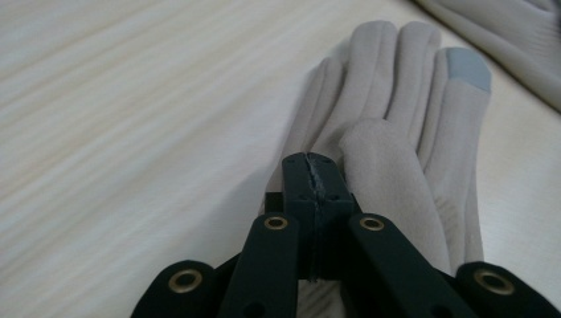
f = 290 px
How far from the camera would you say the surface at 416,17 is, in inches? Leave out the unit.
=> 6.4
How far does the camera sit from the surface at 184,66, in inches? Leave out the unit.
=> 5.5
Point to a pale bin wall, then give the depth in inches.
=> no pale bin wall in view
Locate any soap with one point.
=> no soap in this image
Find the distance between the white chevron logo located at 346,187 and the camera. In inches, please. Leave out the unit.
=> not in the image
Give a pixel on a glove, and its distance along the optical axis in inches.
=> 397,100, 4.6 inches
